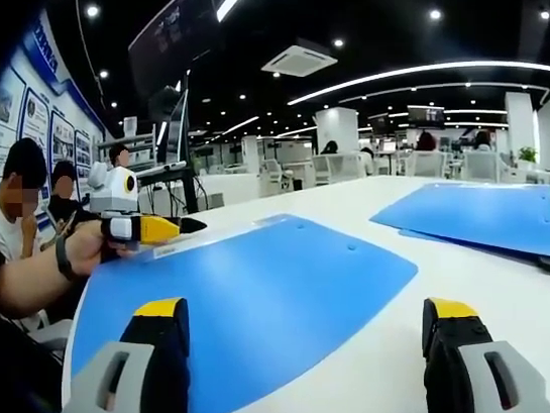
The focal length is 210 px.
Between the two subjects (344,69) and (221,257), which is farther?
(344,69)

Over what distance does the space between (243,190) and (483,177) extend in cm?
268.6

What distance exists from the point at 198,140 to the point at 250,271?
227.35 inches

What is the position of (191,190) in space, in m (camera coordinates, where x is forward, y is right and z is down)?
(0.851, -0.354, -0.067)

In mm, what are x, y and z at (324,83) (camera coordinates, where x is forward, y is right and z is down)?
(4132, 1023, -2769)

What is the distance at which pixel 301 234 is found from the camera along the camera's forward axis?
28.0 cm

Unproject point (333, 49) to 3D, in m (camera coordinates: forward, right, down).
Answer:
(2.796, 0.879, -2.645)

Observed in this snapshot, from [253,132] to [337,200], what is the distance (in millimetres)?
5301

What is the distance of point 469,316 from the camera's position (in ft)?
0.181

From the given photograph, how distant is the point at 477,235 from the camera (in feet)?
0.575

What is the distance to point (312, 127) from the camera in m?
5.431

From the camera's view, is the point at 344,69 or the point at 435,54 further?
the point at 344,69

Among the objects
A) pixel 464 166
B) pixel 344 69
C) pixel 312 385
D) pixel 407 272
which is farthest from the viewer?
pixel 344 69

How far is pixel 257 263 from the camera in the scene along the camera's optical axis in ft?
0.758

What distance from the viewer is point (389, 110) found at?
16.709ft

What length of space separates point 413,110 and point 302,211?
319.5 cm

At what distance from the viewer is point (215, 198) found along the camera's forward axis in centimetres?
197.7

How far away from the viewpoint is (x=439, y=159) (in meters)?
1.988

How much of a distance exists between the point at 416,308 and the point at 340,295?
0.212ft

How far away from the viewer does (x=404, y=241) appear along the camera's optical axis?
0.241m

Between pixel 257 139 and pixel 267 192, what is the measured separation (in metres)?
1.440

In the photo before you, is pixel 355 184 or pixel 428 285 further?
pixel 355 184

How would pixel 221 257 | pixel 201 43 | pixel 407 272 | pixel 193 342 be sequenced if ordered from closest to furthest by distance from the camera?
pixel 193 342 < pixel 407 272 < pixel 221 257 < pixel 201 43
